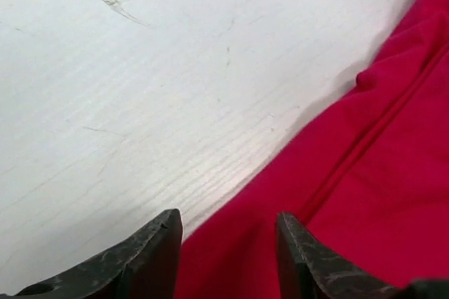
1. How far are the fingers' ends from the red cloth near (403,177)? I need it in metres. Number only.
0.091
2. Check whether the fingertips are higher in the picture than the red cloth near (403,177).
no
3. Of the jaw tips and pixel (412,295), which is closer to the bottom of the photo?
pixel (412,295)
